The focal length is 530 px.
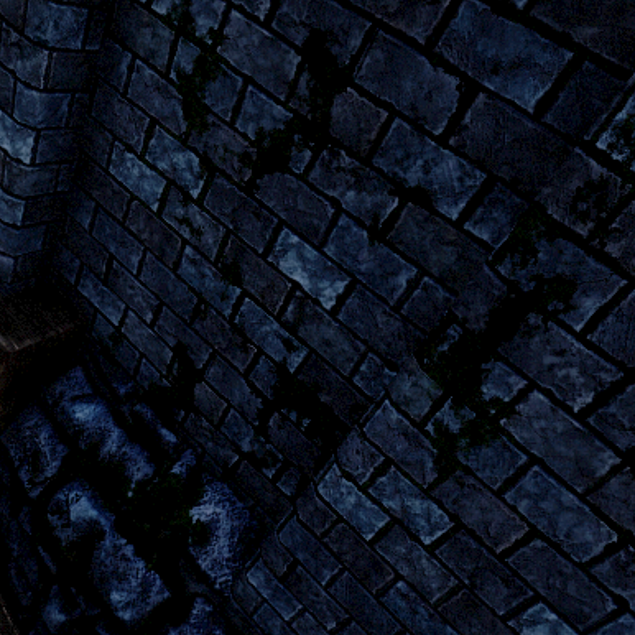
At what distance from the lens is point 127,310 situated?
2731 mm

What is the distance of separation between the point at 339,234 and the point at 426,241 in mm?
333

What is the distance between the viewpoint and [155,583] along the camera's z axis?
104 inches

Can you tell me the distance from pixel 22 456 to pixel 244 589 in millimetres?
1473

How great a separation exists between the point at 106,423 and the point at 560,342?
7.56 feet

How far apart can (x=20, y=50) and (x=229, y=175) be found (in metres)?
1.02

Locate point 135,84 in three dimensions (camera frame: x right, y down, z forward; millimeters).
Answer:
(-796, -1020, 2203)

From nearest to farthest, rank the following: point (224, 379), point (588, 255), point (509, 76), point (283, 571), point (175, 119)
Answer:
1. point (588, 255)
2. point (509, 76)
3. point (175, 119)
4. point (283, 571)
5. point (224, 379)

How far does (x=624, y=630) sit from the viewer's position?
5.23ft

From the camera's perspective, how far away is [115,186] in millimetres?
2474

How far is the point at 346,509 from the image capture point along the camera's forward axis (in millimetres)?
1991

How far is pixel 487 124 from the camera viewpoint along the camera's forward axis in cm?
157

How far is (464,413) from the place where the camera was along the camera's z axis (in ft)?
5.29

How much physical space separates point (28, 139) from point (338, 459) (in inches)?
76.4

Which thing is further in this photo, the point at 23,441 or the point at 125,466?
the point at 23,441

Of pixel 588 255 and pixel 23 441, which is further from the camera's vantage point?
pixel 23 441

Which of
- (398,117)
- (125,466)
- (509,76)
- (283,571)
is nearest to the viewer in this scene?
(509,76)

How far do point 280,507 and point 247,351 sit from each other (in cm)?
82

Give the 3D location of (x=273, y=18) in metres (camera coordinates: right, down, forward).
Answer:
(-0.16, -1.06, 1.79)

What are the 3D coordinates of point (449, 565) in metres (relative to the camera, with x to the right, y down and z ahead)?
(0.44, 0.82, 1.83)

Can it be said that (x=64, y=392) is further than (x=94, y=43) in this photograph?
Yes

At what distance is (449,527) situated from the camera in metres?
1.78

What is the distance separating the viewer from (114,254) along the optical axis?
264cm
